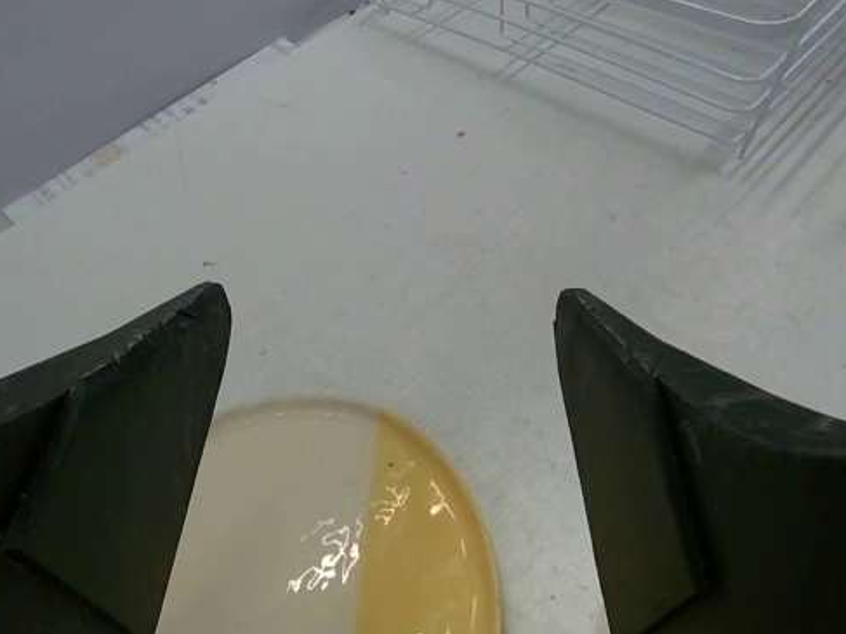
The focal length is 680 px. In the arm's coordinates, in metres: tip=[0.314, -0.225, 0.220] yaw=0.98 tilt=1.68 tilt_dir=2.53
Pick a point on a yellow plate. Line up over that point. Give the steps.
Yellow plate: pixel (334, 523)
Spot straight below the gripper: (476, 604)
Offset right in the image: about -0.067 m
Offset up in the image: about 0.041 m
Image right, in the arm's axes = (cos(yaw), sin(yaw)) = (cos(0.98), sin(0.98)) = (0.557, 0.830)
Image up, in the arm's axes = (-sin(yaw), cos(yaw)) = (-0.830, 0.557)
Move = offset right * image right + offset up * image up = -0.067 * (0.557, 0.830) + 0.041 * (-0.830, 0.557) = (-0.071, -0.033) m
New position = tip + move = (0.314, -0.225) + (-0.071, -0.033) = (0.243, -0.258) m
Distance to move = sqrt((-0.071)^2 + (-0.033)^2) = 0.078 m
Already lined up (within 0.02 m)? 0.078 >= 0.02, so no
